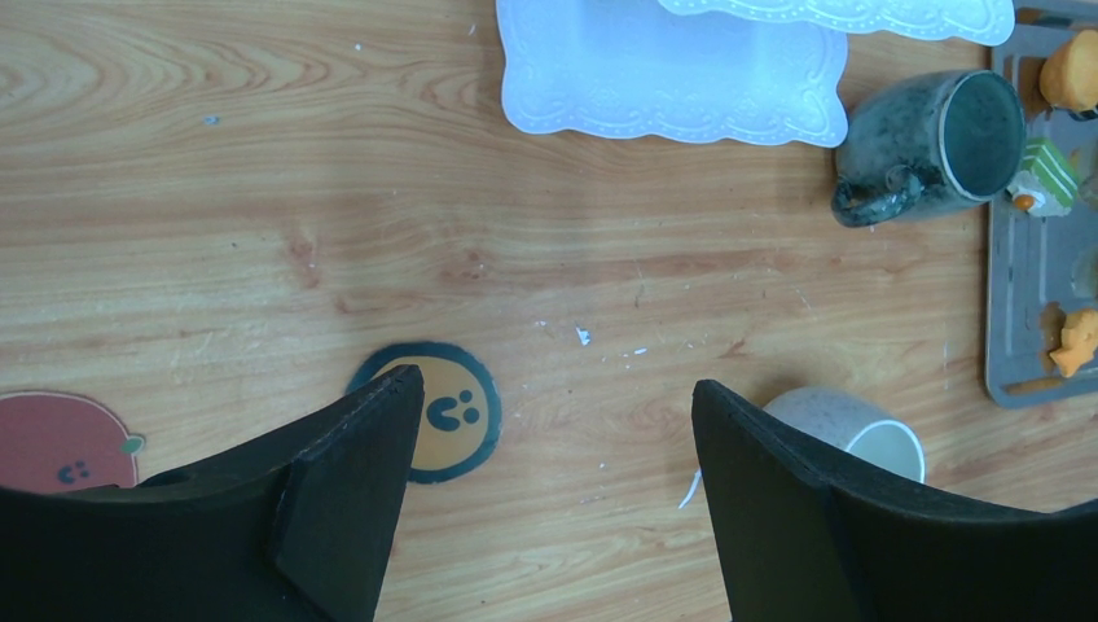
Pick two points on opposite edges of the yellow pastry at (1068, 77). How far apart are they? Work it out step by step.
Physical size ≈ 5.4 cm
Endpoints: (1068, 42), (1068, 109)
Size in the image = 109 − 42 = 67 px
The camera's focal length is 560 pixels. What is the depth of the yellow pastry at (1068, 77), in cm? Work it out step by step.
Depth = focal length × physical size / size in the image = 560 × 5.4 / 67 = 45.1 cm
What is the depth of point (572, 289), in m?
0.350
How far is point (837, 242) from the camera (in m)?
0.420
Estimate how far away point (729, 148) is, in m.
0.382
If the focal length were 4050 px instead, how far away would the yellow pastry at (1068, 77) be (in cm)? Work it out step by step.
Depth = focal length × physical size / size in the image = 4050 × 5.4 / 67 = 326.4 cm
